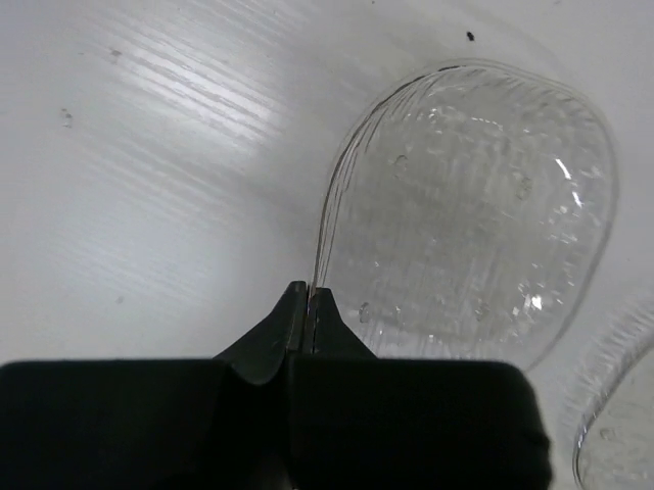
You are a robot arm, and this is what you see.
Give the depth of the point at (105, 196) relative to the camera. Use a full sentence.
The point at (105, 196) sits 16.9 centimeters from the camera.

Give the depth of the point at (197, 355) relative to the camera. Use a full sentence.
The point at (197, 355) sits 19.9 centimeters from the camera.

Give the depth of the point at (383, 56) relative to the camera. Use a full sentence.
The point at (383, 56) sits 15.8 centimeters from the camera.

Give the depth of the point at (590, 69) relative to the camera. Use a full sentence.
The point at (590, 69) sits 16.4 centimeters from the camera.

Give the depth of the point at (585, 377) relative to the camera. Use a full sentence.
The point at (585, 377) sits 21.9 centimeters from the camera.

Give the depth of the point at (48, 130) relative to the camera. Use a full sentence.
The point at (48, 130) sits 15.9 centimeters from the camera.

